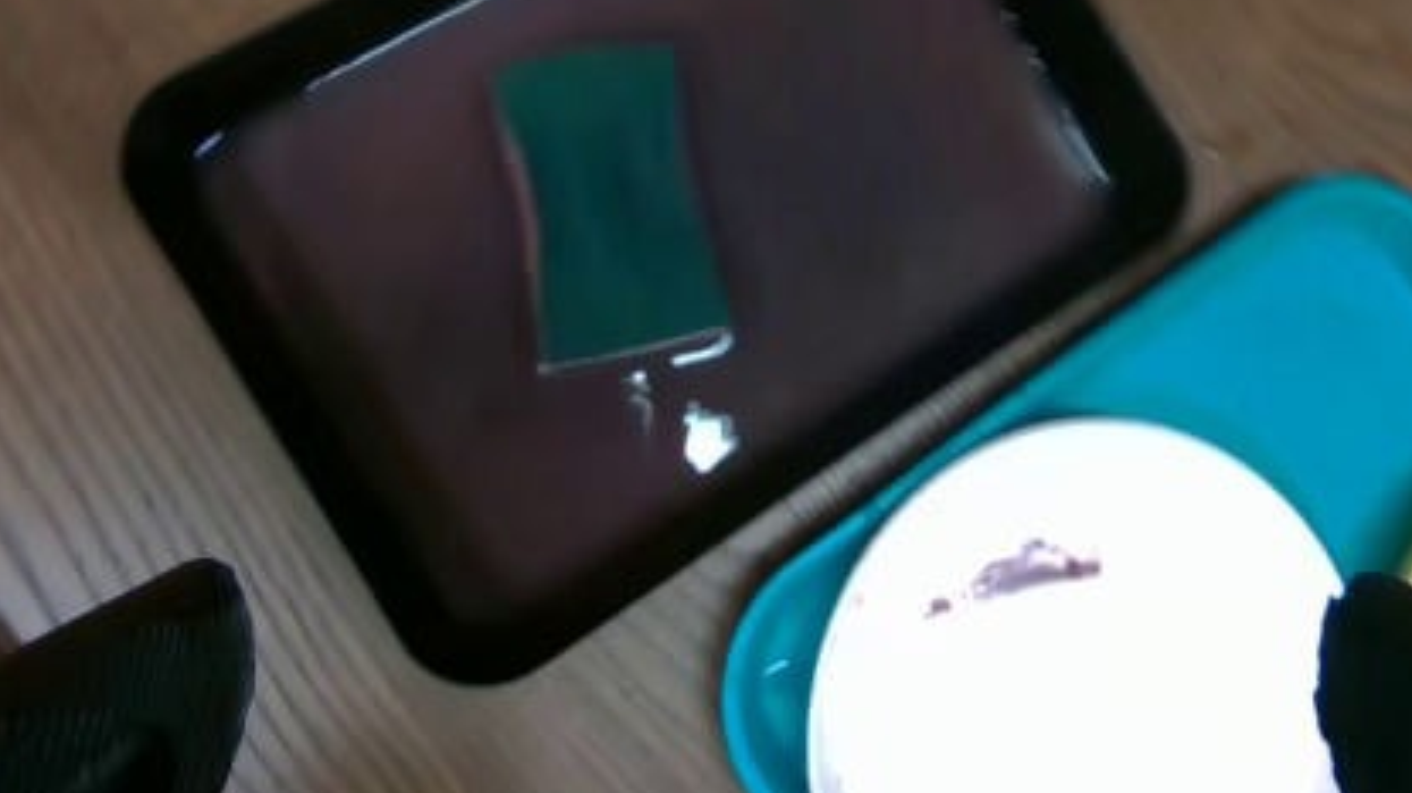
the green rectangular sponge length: 97 mm
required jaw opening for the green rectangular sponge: 50 mm
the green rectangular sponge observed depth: 348 mm
